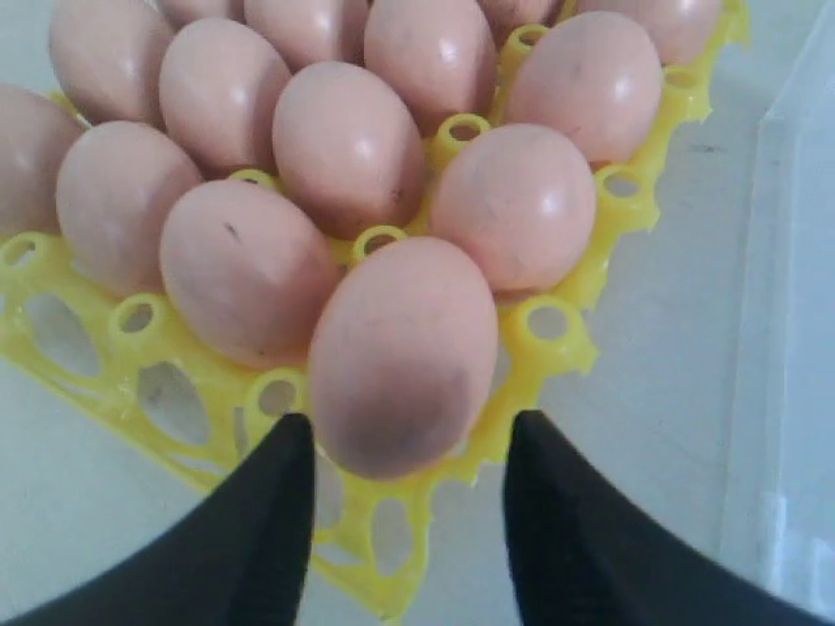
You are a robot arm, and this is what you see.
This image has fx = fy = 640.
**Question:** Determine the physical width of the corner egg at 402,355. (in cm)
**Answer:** 3.9

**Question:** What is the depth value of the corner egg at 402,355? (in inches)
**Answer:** 4.9

